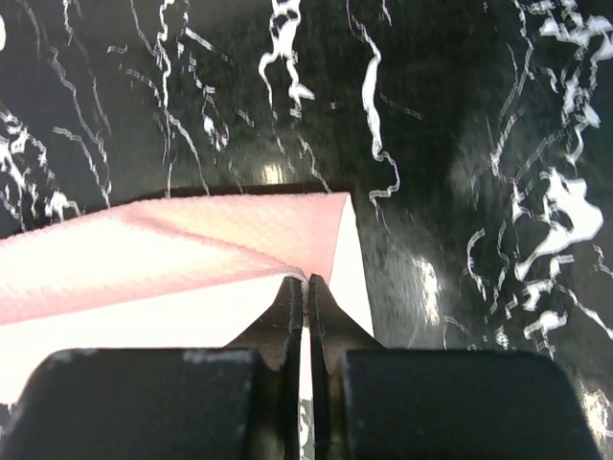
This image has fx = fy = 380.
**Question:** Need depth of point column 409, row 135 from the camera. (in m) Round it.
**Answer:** 0.19 metres

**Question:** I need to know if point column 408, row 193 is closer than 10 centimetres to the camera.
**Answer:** no

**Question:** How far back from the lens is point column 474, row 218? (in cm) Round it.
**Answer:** 20 centimetres

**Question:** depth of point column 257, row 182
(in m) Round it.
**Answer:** 0.22 metres

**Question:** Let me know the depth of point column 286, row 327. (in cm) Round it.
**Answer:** 9 centimetres

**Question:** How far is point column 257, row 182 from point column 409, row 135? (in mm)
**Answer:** 89 millimetres

